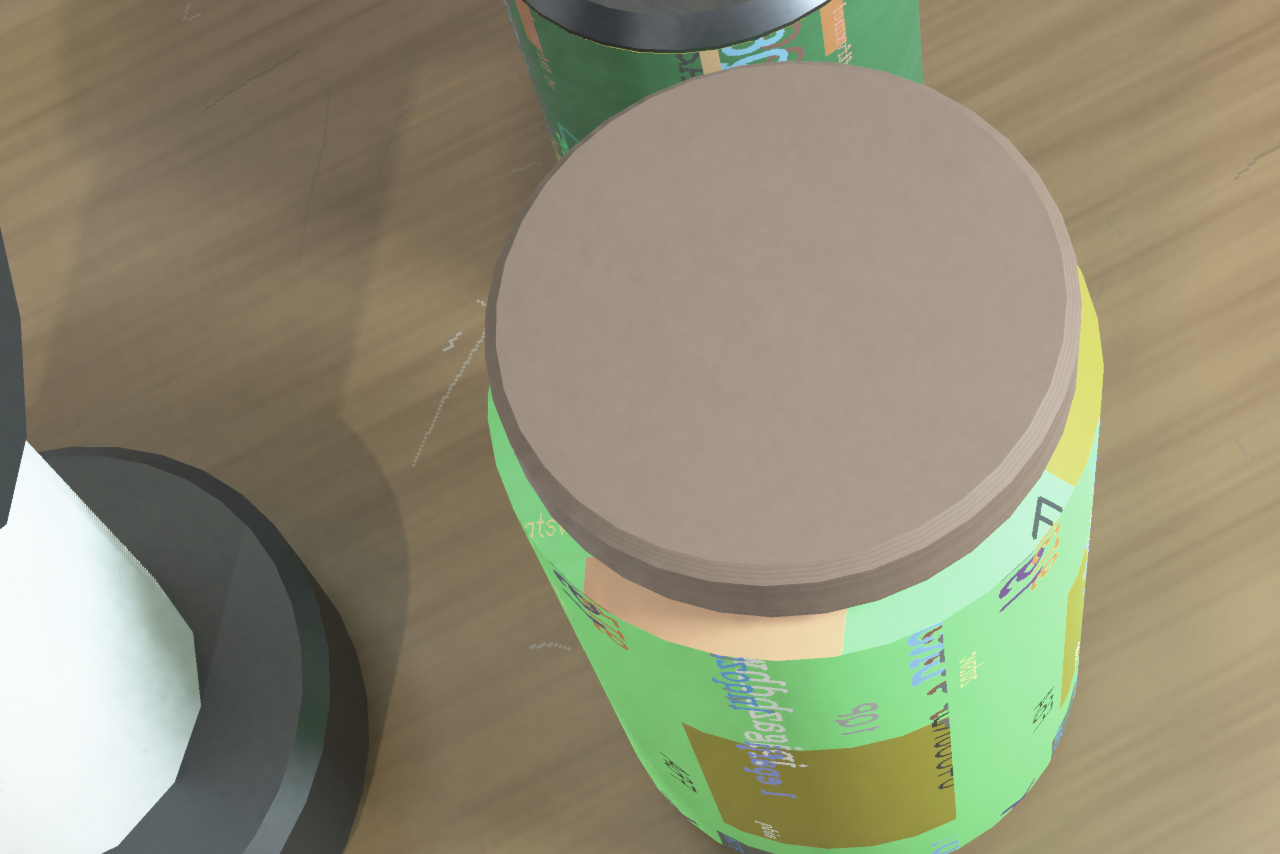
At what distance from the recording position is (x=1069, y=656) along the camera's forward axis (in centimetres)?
35.7

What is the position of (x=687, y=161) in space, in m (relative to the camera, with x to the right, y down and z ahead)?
(0.007, -0.037, 0.299)

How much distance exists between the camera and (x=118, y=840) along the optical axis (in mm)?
379

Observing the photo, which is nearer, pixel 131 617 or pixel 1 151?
pixel 131 617

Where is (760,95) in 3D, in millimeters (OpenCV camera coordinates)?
(17, -47, 302)

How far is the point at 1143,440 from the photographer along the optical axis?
16.62 inches

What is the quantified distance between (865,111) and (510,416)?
0.07 m

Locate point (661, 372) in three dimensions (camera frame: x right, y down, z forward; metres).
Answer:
(0.003, -0.007, 0.285)

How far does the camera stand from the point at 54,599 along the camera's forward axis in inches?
13.04

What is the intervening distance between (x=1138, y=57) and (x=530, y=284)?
21.5cm

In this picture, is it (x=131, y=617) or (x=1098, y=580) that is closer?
(x=131, y=617)

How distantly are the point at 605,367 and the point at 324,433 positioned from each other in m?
0.17

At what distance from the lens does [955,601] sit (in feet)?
0.94

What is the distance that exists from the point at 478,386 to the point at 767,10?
130 millimetres

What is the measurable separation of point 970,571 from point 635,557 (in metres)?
0.04

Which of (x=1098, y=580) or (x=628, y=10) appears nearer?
(x=628, y=10)

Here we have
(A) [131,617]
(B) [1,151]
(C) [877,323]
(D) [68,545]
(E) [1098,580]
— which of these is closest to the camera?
(C) [877,323]

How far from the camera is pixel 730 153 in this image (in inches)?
11.76

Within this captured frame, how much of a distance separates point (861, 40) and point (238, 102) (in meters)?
0.18

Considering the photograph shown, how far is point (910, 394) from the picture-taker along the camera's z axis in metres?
0.28

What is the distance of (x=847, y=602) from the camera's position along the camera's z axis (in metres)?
0.28

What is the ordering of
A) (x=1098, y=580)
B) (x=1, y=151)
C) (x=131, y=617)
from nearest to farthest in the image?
1. (x=131, y=617)
2. (x=1098, y=580)
3. (x=1, y=151)

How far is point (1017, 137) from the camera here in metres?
0.46
